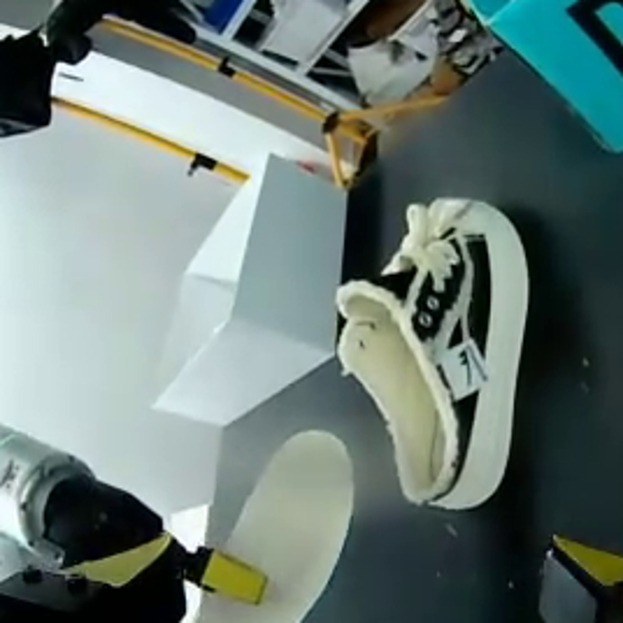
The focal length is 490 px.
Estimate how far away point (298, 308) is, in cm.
59.2
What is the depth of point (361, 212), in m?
0.665
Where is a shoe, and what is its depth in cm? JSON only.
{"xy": [433, 331], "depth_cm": 32.7}
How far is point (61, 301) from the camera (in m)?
1.520
